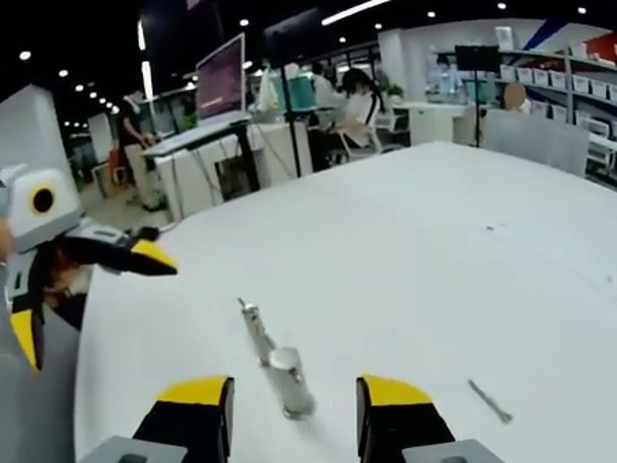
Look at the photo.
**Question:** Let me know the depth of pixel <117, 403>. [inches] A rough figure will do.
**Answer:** 7 in

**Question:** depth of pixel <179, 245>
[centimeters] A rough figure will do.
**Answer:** 48 cm

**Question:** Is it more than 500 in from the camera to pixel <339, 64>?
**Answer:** No

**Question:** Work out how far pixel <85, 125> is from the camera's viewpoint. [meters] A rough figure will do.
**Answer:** 4.02 m

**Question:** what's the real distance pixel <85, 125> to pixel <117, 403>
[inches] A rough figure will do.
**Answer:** 236 in

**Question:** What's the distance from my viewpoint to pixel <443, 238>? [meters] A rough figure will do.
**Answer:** 0.38 m

